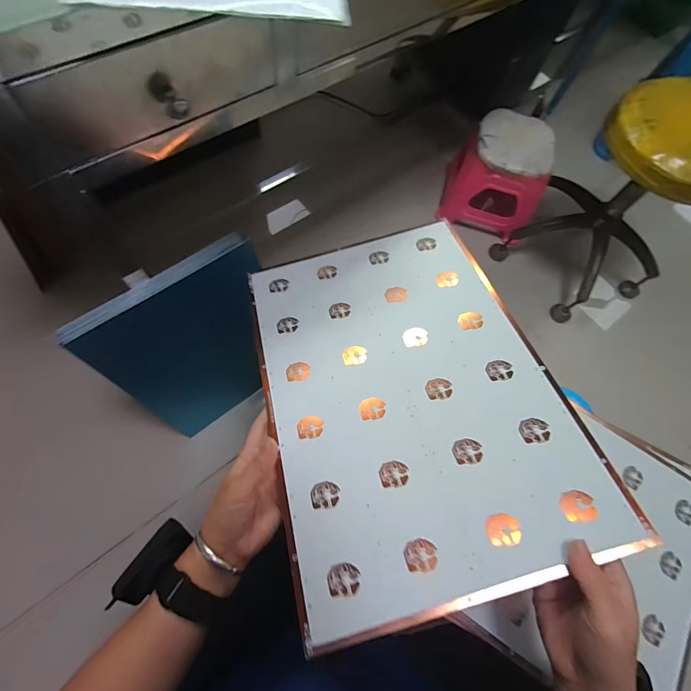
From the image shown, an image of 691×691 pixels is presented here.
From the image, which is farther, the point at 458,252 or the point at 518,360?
the point at 458,252

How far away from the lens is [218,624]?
0.329m

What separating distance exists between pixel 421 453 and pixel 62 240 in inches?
38.58

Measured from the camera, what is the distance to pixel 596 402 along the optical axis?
1.258 m

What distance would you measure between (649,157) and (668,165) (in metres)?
0.036

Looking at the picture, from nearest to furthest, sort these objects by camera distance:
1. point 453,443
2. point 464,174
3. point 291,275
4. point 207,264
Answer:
point 453,443
point 291,275
point 207,264
point 464,174

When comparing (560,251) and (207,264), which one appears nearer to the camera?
(207,264)

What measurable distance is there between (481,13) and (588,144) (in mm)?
1019

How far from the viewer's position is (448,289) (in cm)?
44.9

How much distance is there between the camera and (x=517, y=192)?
3.209 ft

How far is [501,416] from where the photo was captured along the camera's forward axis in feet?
1.182

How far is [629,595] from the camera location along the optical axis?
0.282 m

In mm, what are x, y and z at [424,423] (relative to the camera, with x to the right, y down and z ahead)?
(80, 79, 368)

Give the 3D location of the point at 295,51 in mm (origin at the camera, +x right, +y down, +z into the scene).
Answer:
(-58, -337, 417)

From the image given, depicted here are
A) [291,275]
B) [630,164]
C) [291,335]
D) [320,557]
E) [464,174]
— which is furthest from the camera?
[464,174]

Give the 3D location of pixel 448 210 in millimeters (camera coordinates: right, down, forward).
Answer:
(314, -414, 1114)

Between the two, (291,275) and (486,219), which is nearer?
(291,275)

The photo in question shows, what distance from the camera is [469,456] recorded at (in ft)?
1.131

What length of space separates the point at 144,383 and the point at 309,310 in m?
0.416

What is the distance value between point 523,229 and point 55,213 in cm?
119.7

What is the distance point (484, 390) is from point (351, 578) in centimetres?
21.5

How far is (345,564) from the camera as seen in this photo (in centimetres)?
31.2

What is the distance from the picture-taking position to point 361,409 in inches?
15.07
